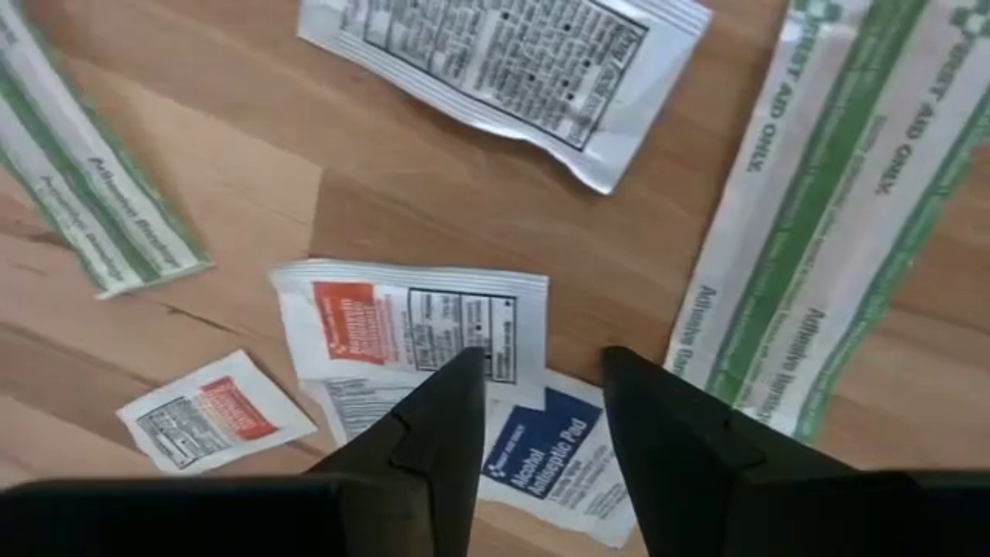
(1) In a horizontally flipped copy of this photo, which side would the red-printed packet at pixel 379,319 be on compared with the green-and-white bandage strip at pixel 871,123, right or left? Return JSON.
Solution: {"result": "right"}
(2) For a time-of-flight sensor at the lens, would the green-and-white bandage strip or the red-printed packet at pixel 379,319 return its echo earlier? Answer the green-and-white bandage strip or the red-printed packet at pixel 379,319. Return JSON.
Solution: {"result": "the green-and-white bandage strip"}
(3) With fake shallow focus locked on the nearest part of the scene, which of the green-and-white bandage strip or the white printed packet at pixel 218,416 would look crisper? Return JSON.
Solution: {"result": "the green-and-white bandage strip"}
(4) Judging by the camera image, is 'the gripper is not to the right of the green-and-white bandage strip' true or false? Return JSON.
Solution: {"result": "true"}
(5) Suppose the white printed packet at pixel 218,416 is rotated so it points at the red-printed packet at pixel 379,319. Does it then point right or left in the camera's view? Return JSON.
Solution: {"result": "right"}
